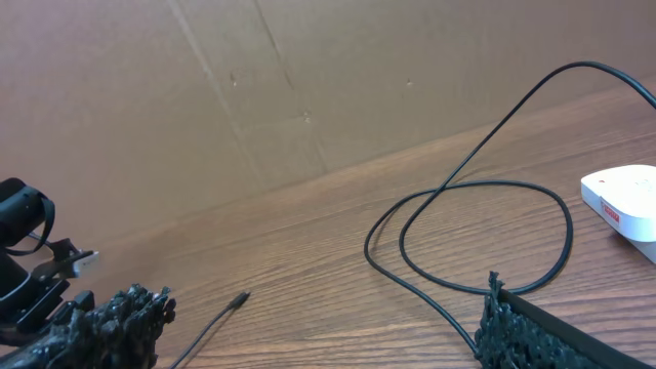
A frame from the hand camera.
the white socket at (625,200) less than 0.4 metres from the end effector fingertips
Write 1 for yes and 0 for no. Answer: 1
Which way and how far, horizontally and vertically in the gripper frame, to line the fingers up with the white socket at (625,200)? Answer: 0.235 metres to the right and 0.048 metres down
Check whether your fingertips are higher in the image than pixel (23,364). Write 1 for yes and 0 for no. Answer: 1
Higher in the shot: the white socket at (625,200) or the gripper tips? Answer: the white socket at (625,200)
